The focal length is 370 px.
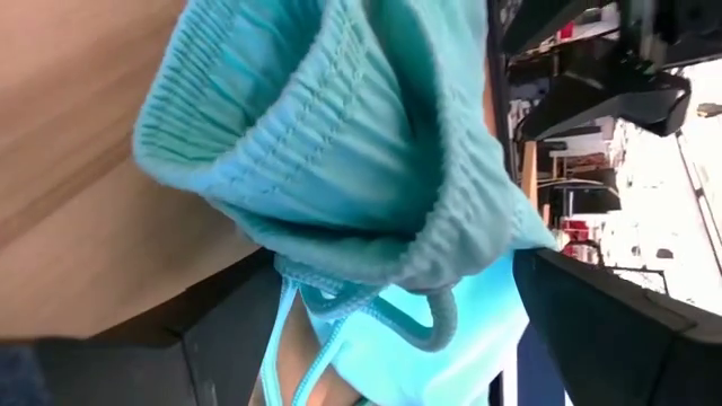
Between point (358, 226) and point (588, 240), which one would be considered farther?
point (588, 240)

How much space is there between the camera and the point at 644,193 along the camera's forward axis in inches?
150.23

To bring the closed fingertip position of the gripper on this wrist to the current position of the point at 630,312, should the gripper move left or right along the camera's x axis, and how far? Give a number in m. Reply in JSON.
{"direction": "right", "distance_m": 0.038}

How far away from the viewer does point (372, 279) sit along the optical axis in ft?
0.25

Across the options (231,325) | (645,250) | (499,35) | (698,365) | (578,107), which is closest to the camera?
(698,365)

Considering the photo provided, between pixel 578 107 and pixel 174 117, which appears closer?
pixel 174 117

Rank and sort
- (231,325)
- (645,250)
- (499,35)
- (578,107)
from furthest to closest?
(645,250) > (499,35) > (578,107) > (231,325)

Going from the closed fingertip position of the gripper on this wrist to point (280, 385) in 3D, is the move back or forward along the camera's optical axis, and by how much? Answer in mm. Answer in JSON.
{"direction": "forward", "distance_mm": 39}

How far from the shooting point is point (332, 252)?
3.13 inches

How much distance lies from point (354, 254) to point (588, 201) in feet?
14.55

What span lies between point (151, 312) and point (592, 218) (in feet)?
15.48

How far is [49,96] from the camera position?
78 mm

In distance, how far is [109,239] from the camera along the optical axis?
0.293 feet

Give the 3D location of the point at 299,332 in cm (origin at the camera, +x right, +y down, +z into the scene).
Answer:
(-2.7, 5.6, 16.0)

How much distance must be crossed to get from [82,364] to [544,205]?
4225mm

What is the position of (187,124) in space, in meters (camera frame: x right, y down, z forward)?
(-0.039, -0.018, 0.083)

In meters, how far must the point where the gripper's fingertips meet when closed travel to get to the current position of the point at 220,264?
0.06

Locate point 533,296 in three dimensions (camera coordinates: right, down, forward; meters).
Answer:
(0.045, 0.024, 0.095)

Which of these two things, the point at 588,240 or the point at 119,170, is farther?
the point at 588,240

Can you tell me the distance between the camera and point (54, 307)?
0.08 m

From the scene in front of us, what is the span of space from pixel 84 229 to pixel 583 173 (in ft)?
15.18

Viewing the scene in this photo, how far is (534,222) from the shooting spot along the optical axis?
0.315ft

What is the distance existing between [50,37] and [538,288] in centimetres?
12.7

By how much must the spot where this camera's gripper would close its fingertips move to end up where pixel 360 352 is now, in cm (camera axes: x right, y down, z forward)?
(-1.1, 5.0, 5.9)

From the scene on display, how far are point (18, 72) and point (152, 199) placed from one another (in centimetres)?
3.8

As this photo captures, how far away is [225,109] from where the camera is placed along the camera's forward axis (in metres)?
0.09

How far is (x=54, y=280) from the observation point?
0.261ft
